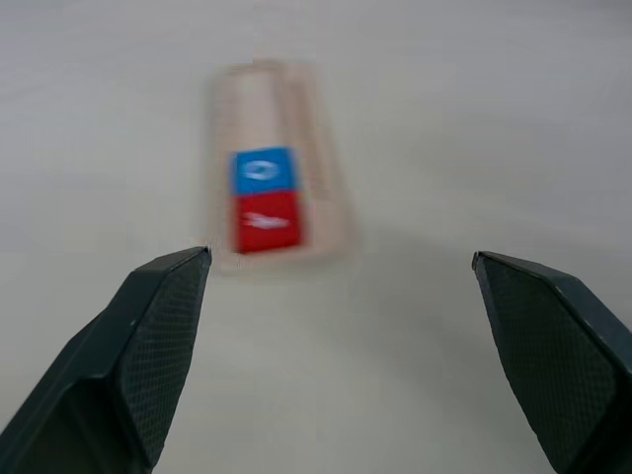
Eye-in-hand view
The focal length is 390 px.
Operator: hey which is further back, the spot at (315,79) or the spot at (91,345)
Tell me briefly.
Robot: The spot at (315,79), by depth.
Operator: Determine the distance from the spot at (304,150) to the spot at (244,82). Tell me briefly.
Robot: Straight line: 85mm.
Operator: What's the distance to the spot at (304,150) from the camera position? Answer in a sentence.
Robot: I'd say 221mm.
